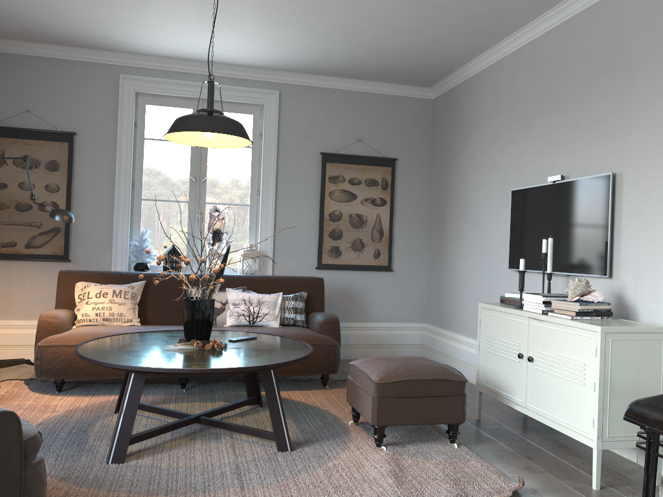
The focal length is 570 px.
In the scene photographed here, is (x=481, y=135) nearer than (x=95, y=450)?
No

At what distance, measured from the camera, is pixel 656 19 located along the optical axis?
308 cm

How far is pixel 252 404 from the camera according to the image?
3819mm

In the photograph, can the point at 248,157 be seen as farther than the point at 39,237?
Yes

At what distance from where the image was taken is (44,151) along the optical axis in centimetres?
496

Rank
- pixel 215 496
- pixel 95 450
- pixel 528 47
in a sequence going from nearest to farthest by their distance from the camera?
1. pixel 215 496
2. pixel 95 450
3. pixel 528 47

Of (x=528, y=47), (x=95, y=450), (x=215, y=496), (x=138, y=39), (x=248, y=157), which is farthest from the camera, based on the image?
(x=248, y=157)

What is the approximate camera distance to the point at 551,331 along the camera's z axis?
3005 millimetres

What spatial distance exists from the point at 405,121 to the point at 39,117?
3.39 meters

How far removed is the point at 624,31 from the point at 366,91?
9.07 feet

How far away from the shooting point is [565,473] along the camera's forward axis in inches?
112

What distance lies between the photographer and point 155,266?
5267 millimetres

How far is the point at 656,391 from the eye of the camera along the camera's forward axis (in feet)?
8.95

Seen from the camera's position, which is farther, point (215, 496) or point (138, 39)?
point (138, 39)

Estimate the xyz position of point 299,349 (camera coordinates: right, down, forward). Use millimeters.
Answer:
(-184, 600, 3298)

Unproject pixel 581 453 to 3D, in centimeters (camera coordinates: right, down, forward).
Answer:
(137, 115, 315)

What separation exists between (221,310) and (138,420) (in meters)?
1.28

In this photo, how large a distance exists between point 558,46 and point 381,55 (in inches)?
60.0

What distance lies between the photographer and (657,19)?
10.1 feet

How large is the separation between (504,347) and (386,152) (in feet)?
9.33

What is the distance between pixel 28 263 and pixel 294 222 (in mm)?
2367

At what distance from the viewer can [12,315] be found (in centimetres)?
494

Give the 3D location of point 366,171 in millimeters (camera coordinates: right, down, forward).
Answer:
(342, -727, 5670)
